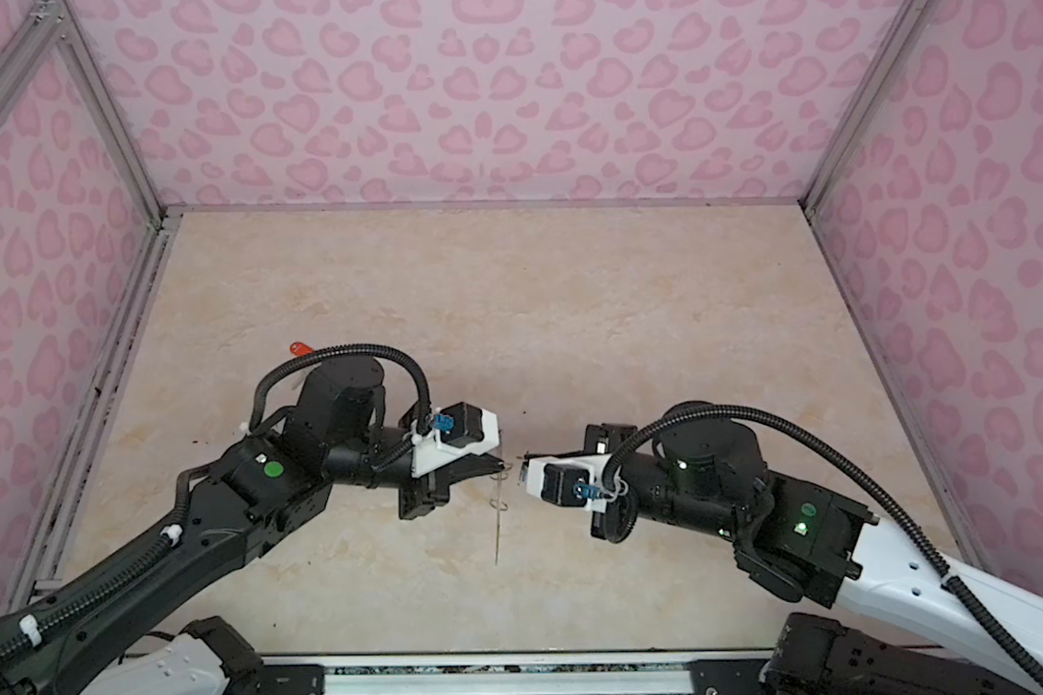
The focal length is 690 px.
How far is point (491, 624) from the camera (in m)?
0.801
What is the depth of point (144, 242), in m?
1.243
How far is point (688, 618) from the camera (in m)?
0.808
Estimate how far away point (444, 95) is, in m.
1.093
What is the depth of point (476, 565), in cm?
84.7
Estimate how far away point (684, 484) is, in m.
0.559
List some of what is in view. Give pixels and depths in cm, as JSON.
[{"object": "diagonal aluminium frame bar", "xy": [40, 28], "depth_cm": 90.0}]
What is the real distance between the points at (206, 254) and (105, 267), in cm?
15.8
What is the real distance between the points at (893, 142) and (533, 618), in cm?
87.2
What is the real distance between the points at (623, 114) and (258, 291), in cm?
66.0
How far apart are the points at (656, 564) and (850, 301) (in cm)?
60.0
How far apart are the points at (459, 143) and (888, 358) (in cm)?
76.1
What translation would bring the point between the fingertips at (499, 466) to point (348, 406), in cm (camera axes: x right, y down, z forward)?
-13.6, -8.8, -12.5
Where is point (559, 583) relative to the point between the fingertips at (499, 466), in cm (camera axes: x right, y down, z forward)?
8.2, 17.7, 12.8
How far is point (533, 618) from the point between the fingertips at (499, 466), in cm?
23.9
